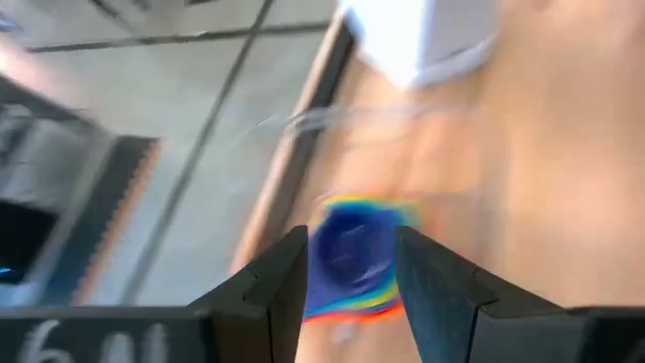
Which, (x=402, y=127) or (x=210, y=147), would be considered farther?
(x=210, y=147)

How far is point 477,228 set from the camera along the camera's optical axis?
9.55 inches

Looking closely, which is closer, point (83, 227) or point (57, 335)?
point (57, 335)

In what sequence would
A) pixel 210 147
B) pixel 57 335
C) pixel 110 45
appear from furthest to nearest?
pixel 110 45 → pixel 210 147 → pixel 57 335

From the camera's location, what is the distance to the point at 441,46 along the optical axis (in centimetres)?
27.2

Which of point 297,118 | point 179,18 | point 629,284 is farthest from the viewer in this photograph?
point 179,18

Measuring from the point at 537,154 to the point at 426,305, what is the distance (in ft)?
0.71

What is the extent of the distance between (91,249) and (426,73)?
229.4 centimetres

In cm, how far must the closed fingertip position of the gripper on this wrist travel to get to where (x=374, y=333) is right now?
17.0

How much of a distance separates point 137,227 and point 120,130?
2.911 feet

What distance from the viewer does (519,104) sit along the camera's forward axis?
262 millimetres

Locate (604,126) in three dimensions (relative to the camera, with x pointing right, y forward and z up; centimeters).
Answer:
(19.8, 22.9, 4.1)

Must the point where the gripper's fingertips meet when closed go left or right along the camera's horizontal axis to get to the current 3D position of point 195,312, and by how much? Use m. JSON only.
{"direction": "left", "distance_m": 0.024}

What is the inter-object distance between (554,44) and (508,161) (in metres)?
0.11

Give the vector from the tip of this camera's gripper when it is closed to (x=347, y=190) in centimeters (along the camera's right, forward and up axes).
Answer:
(1.1, 19.5, 1.4)

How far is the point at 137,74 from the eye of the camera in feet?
8.34

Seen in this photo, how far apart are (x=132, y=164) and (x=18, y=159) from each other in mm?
1174

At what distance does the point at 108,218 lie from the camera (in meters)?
2.00

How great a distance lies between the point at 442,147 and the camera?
27.7cm

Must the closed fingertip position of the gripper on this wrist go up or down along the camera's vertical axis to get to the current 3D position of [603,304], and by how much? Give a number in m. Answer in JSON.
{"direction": "down", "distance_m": 0.053}

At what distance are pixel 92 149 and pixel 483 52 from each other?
2.83m

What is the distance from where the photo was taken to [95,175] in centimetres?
224.9

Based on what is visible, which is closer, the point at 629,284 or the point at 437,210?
the point at 629,284

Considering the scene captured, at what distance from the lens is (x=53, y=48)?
3.33m

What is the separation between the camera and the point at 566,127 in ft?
0.79

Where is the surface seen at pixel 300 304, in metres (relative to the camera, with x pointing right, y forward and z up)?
(-0.006, 0.088, -0.032)

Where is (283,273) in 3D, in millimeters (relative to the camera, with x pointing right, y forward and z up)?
(-9, 71, -19)
